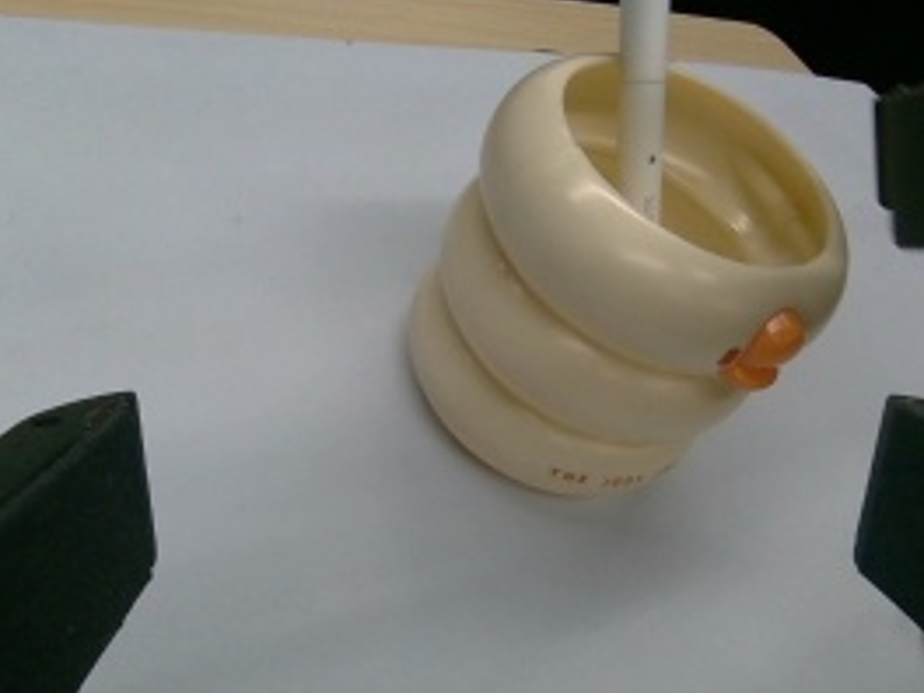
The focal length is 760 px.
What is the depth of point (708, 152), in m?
0.230
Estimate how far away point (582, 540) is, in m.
0.236
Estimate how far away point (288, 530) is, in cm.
20.6
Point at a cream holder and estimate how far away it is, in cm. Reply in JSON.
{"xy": [607, 320], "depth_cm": 17.6}
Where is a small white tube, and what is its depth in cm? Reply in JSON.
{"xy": [638, 64], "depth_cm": 19.9}
